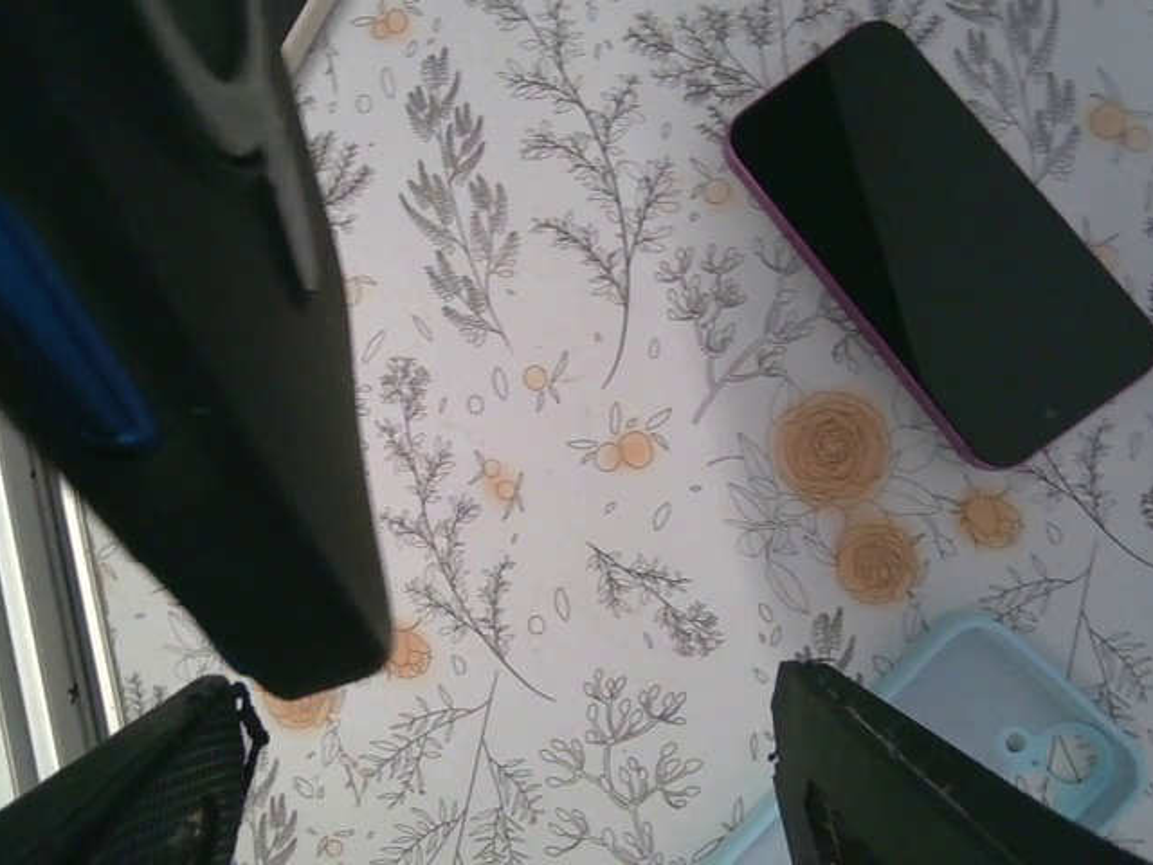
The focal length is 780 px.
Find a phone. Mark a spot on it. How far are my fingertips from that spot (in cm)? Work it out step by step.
Where the fingertips would meet: at (518, 714), depth ~ 9.5 cm
Phone: at (973, 287), depth ~ 24.9 cm
Forward = object depth - fingertip depth = 24.9 - 9.5 = 15.4 cm
Right of the fingertips ~ 15.1 cm
Down from the fingertips ~ -8.3 cm
Total distance = sqrt(forward**2 + right**2 + down**2) = sqrt(15.4**2 + 15.1**2 + (-8.3)**2) = 23.1 cm
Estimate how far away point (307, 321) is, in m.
0.074
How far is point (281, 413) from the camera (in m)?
0.060
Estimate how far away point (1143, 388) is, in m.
0.252
